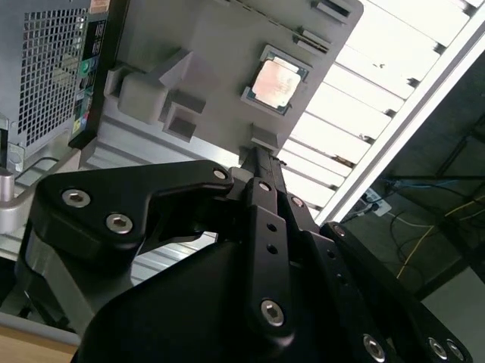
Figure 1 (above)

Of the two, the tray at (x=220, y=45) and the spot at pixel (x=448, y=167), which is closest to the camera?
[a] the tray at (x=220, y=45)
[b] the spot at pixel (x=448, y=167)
[a] the tray at (x=220, y=45)
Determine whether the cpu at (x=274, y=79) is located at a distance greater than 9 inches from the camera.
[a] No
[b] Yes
[b] Yes
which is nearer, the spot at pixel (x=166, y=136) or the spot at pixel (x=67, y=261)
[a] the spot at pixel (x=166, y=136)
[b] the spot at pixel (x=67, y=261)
[b] the spot at pixel (x=67, y=261)
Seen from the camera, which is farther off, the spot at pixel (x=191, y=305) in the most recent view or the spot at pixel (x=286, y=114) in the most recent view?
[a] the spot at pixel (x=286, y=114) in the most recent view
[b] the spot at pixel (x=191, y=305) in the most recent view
[a] the spot at pixel (x=286, y=114) in the most recent view
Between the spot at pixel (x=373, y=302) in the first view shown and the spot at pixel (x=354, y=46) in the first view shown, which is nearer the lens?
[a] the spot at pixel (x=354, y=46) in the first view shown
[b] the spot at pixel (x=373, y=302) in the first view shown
[b] the spot at pixel (x=373, y=302) in the first view shown
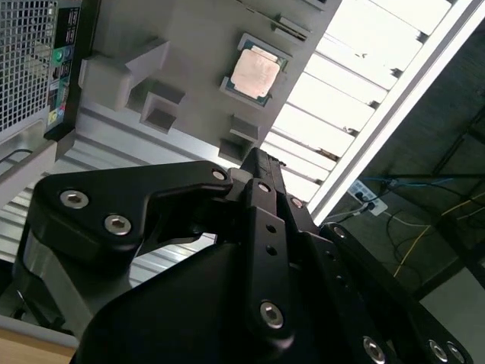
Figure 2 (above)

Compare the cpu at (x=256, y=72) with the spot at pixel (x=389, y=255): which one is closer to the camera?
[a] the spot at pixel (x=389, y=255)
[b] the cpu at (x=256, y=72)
[b] the cpu at (x=256, y=72)
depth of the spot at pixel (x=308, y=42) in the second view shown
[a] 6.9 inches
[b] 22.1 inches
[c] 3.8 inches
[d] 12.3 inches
[d] 12.3 inches
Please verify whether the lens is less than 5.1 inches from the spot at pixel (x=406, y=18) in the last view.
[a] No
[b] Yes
[a] No
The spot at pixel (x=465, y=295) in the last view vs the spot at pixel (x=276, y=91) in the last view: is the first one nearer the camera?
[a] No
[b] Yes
[a] No
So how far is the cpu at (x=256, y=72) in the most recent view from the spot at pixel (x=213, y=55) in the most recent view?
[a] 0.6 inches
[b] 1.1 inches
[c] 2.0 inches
[c] 2.0 inches
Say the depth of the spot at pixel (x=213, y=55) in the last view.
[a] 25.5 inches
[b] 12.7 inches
[b] 12.7 inches
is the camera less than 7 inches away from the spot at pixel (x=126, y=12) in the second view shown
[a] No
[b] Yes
[a] No
